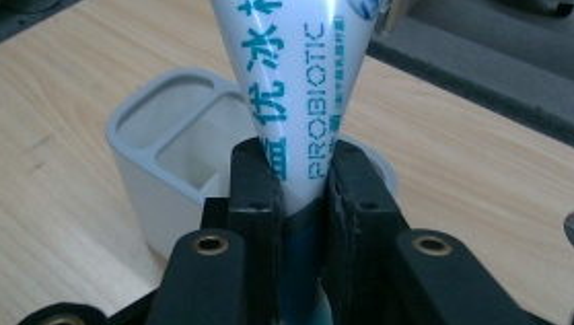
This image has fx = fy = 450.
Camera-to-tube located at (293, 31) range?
3.0 in
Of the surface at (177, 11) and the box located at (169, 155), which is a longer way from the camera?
The surface at (177, 11)
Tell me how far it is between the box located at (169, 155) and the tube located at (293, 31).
7.0 in
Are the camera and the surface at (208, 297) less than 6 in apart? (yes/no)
Yes
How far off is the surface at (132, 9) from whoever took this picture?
19.4 in
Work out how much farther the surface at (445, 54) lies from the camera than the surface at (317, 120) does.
54.5 in
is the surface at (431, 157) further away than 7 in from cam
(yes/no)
Yes
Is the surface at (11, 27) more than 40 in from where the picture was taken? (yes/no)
Yes
